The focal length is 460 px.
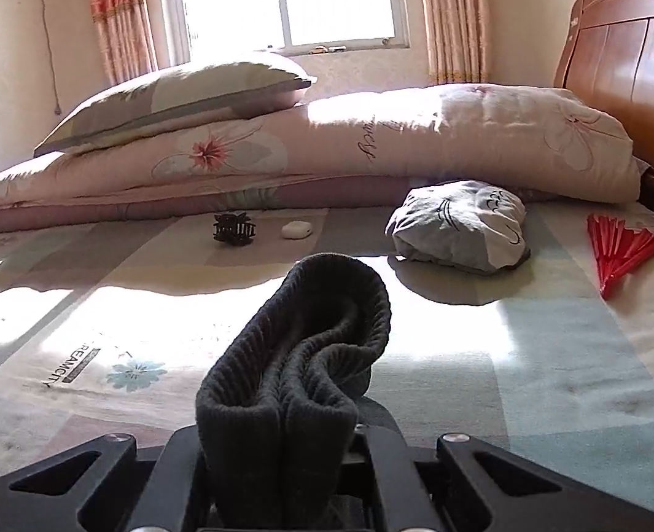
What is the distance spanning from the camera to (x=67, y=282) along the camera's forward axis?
72.4 centimetres

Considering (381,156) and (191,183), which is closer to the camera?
(381,156)

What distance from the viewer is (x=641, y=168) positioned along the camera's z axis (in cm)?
84.2

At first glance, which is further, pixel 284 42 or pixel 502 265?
pixel 284 42

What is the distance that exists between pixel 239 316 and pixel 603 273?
0.504 m

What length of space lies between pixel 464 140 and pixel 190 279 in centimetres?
55.9

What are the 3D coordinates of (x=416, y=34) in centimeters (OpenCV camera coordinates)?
(51.1, -128.2, 228.2)

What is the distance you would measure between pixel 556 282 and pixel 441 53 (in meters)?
2.007

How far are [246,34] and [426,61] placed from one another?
42.38 inches

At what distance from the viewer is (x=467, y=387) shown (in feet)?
1.316

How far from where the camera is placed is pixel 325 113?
2.943ft

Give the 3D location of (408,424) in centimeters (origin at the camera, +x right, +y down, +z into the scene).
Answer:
(7.0, 13.2, 36.5)

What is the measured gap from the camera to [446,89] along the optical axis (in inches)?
38.42

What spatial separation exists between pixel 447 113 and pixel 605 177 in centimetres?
34.7

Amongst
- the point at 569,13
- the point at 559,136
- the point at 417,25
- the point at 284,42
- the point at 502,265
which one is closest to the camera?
the point at 502,265

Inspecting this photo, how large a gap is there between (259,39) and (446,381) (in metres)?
2.617

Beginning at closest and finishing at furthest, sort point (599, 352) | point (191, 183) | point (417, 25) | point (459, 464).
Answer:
point (459, 464)
point (599, 352)
point (191, 183)
point (417, 25)

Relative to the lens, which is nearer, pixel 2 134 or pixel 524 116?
pixel 524 116

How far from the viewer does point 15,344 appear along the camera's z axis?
53.3 centimetres

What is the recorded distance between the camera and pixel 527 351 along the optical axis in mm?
439

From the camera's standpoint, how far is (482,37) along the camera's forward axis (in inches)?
83.65

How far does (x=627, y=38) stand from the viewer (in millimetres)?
954

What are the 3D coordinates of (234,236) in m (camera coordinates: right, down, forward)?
(-0.163, -0.054, 0.806)
